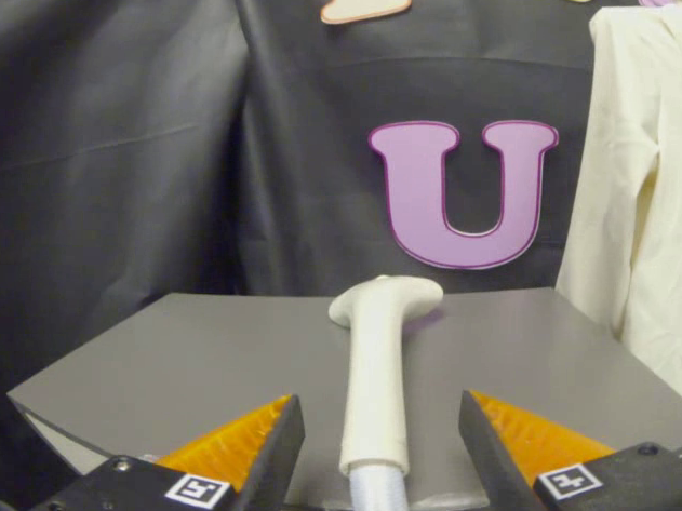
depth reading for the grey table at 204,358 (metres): 0.28
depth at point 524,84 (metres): 0.48
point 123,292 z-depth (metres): 0.41
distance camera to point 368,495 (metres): 0.10
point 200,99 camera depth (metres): 0.48
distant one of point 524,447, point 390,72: point 390,72
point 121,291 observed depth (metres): 0.41
